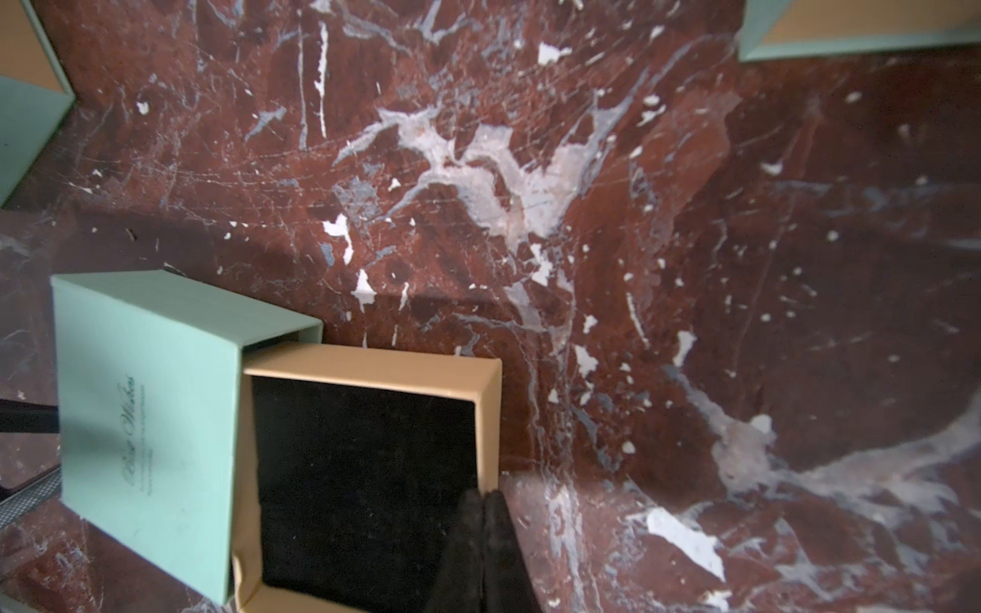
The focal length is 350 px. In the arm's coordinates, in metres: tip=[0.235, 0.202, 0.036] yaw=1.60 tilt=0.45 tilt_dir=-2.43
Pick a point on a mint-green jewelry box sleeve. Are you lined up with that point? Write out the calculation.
Mint-green jewelry box sleeve: at (143, 414)
Where the gripper would land: (502, 457)
Gap right in the image ≈ -0.121 m
Gap up in the image ≈ 0.013 m
Image right, in the arm's axes = (cos(yaw), sin(yaw)) = (cos(1.60), sin(1.60)) = (-0.029, 1.000)
Image up, in the arm's axes = (-sin(yaw), cos(yaw)) = (-1.000, -0.029)
Move = gap right * image right + gap up * image up = -0.121 * (-0.029, 1.000) + 0.013 * (-1.000, -0.029) = (-0.009, -0.121) m
Goal = tip + move = (0.235, 0.202) + (-0.009, -0.121) = (0.226, 0.081) m
Length of the move = sqrt((-0.009)^2 + (-0.121)^2) = 0.121 m
Lined up (within 0.02 m)? 0.121 >= 0.02, so no
